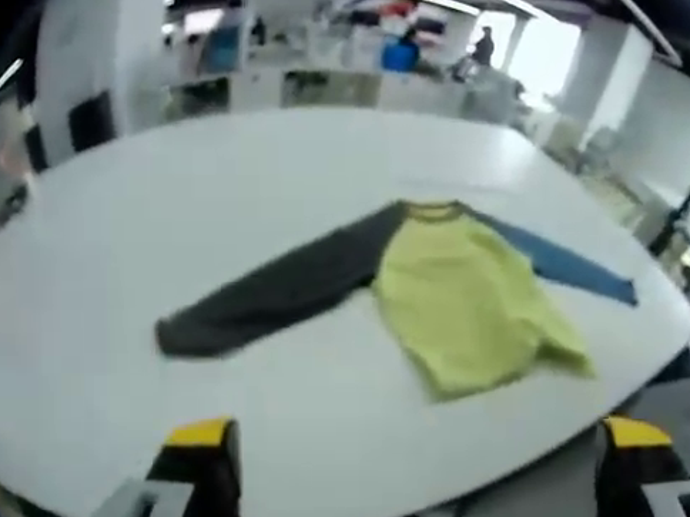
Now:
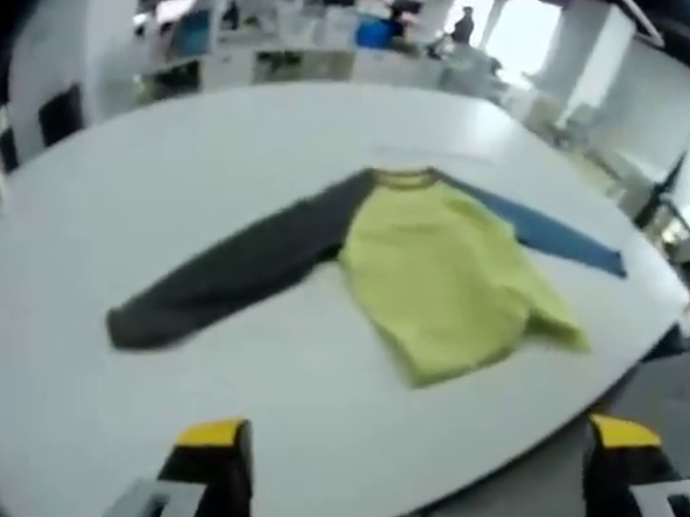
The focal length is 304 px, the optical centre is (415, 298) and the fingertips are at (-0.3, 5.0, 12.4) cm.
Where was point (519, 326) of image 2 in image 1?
[531, 353]
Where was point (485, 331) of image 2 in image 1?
[501, 356]
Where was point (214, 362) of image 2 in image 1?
[257, 375]
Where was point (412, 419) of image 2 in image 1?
[431, 430]
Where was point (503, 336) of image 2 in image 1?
[517, 362]
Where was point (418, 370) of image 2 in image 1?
[441, 387]
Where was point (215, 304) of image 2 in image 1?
[259, 323]
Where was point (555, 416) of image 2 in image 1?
[560, 433]
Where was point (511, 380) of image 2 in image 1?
[522, 401]
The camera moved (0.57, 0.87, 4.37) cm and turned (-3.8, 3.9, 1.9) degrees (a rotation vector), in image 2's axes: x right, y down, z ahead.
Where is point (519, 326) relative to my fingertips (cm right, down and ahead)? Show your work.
Same point in image 1: (531, 353)
Lens distortion: too large to triangulate
Depth by eye ≈ 33.4 cm
Right of the camera ≈ 12.0 cm
Down from the camera ≈ 3.3 cm
From the fingertips = (right, down, depth) - fingertips = (12.0, 3.3, 33.4) - (-0.3, 5.0, 12.4) = (12.3, -1.7, 21.0) cm
Between the fingers? no
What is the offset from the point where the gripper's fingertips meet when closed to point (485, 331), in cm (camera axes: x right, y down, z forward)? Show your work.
Same point in image 1: (501, 356)
Lens distortion: small
Corrected for the turn = (501, 356) rotated by (3.8, -3.9, -1.9) degrees = (480, 332)
Shift in x = 480 - 485 = -5 px, too small to triangulate
Depth by eye ≈ 34.4 cm
Right of the camera ≈ 8.1 cm
Down from the camera ≈ 3.8 cm
From the fingertips = (right, down, depth) - fingertips = (8.1, 3.8, 34.4) - (-0.3, 5.0, 12.4) = (8.4, -1.2, 22.0) cm
Between the fingers? no
